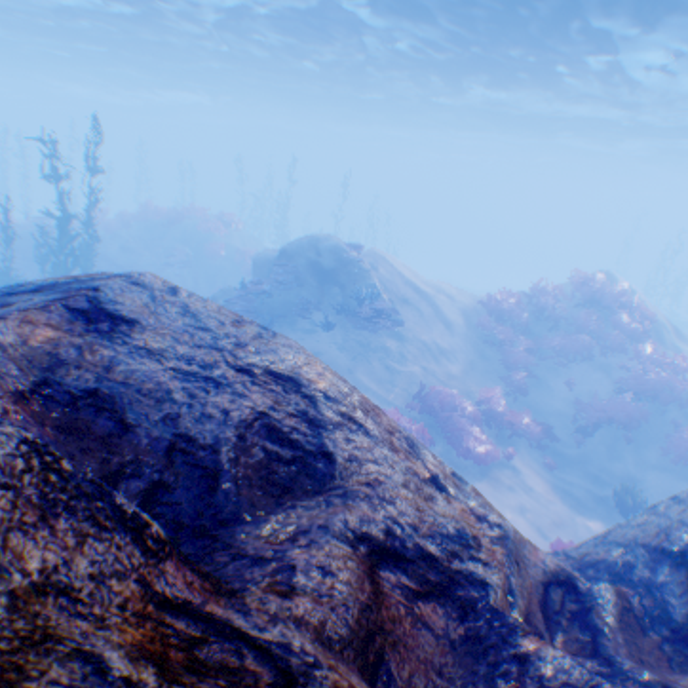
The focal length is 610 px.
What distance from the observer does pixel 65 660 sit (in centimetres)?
154

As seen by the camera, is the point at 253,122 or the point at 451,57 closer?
the point at 451,57

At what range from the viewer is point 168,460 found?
316 cm

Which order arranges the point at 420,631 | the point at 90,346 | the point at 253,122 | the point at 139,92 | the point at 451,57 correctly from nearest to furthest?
the point at 420,631
the point at 90,346
the point at 451,57
the point at 139,92
the point at 253,122

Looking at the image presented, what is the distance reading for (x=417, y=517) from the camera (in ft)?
11.2

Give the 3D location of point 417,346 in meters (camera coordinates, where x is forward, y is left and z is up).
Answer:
(18.34, -2.29, -0.13)

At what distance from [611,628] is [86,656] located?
4.46m

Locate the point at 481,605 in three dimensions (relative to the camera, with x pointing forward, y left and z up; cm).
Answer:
(316, -75, -142)

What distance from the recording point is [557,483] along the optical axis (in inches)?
635

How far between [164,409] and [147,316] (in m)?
0.77

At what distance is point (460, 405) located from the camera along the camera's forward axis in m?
16.3

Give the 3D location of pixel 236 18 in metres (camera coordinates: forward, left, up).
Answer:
(26.86, 4.35, 13.64)

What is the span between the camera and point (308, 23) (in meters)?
25.9

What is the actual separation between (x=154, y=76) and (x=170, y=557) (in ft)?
167

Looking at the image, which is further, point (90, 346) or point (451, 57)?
point (451, 57)

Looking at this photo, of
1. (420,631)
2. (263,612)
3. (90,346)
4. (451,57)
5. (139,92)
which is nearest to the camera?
(263,612)

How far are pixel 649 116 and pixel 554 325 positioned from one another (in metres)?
19.6

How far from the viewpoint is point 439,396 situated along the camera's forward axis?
53.6 ft

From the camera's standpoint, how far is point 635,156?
50120 mm

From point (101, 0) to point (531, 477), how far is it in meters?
26.5

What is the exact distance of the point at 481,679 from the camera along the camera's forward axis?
284 cm

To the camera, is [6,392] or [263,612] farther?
[6,392]

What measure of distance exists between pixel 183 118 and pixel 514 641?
272 feet
